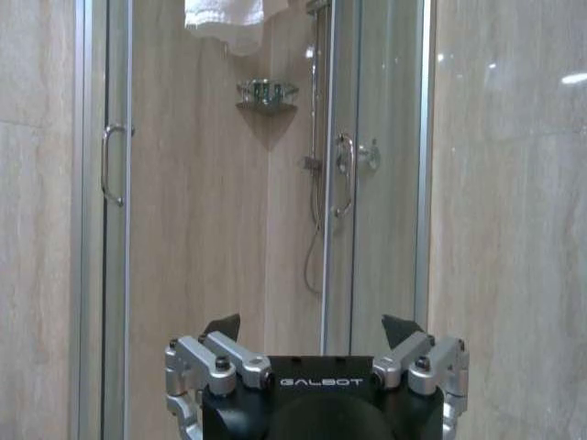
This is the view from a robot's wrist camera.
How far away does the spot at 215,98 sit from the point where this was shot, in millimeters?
approximately 1366 mm
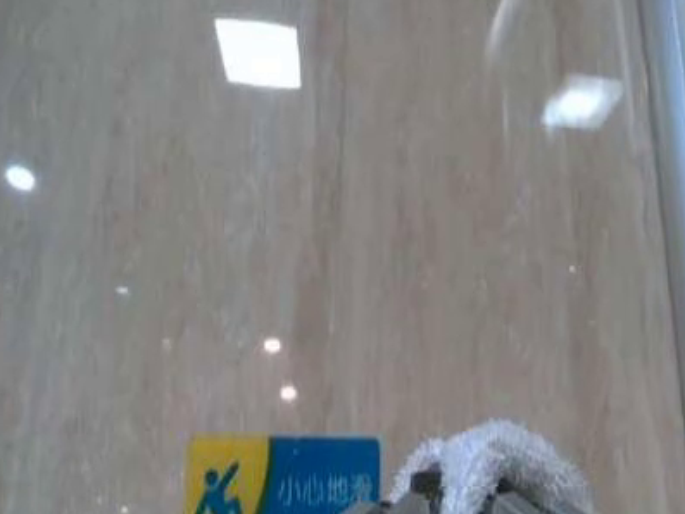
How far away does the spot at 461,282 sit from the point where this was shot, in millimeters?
approximately 383 mm
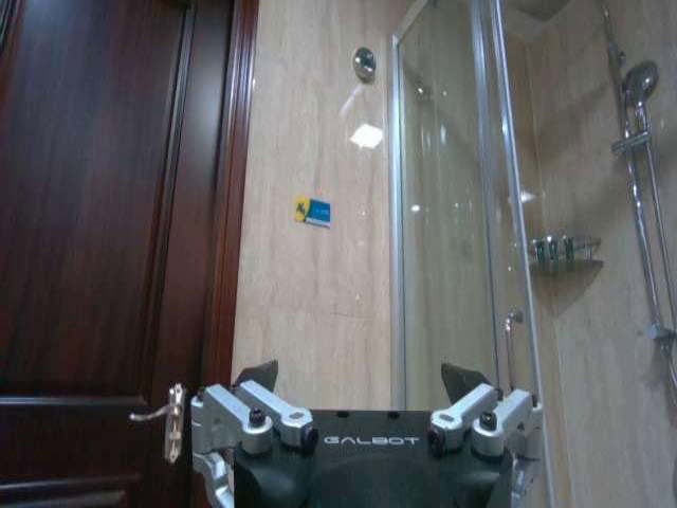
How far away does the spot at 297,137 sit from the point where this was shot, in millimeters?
approximately 1079 mm
